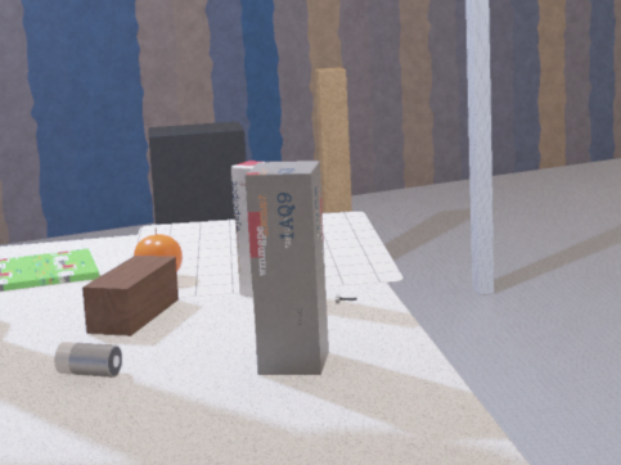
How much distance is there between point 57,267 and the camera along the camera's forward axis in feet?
4.915

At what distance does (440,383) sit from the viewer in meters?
1.053

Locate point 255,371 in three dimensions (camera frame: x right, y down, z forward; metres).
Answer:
(-0.056, 0.141, 1.108)

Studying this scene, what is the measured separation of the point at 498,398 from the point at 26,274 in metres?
1.738

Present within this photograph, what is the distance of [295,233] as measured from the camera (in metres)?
1.056

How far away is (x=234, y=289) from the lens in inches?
54.67

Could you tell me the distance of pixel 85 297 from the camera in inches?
48.74

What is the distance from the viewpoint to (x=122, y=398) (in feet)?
3.471

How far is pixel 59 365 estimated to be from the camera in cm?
111.5

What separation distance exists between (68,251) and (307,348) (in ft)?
2.023

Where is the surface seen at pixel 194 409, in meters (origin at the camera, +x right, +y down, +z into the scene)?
(-0.108, 0.165, 1.024)

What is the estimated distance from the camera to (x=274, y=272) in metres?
1.069

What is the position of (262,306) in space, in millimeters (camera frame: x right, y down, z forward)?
(-47, 73, 1080)

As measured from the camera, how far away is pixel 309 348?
42.68 inches
